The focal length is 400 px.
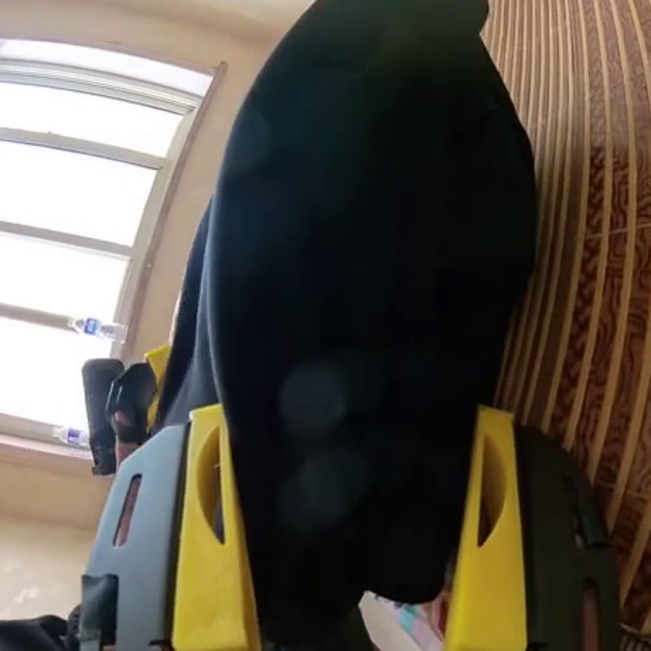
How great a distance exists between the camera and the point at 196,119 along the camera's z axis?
5.422 ft

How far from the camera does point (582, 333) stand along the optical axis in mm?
141

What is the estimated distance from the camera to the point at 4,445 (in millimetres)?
1316

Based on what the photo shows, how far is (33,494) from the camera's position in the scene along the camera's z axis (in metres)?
1.351

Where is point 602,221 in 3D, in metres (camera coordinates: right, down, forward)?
(0.115, -0.050, 0.145)

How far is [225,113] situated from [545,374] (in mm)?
1904

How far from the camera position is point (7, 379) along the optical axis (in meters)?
1.477

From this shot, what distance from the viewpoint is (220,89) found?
1.687m

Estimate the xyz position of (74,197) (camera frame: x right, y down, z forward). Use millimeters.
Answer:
(-1157, -650, 1648)

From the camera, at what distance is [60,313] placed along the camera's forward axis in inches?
62.57

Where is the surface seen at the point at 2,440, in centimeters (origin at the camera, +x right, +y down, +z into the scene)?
(-139.1, 39.9, 132.6)

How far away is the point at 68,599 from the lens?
92.6 centimetres

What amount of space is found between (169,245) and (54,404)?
0.868 m

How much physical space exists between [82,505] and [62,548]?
0.237m

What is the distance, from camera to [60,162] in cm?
162.9

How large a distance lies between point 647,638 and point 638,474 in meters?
0.054

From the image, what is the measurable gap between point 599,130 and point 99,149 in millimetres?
2103
